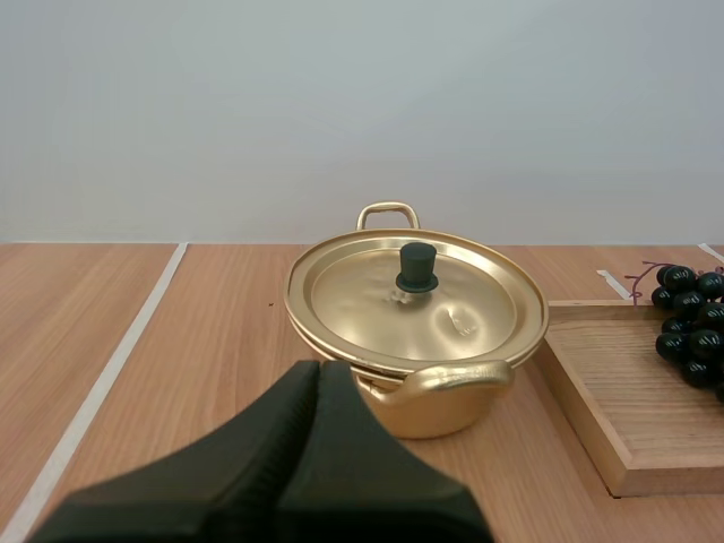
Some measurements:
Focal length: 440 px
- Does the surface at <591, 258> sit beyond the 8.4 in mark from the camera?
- yes
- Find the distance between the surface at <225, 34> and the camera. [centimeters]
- approximately 37.6 cm
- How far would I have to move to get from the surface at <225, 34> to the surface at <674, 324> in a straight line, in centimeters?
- approximately 44.0 cm
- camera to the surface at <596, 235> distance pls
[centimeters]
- approximately 51.1 cm
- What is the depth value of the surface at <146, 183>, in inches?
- approximately 17.3 in
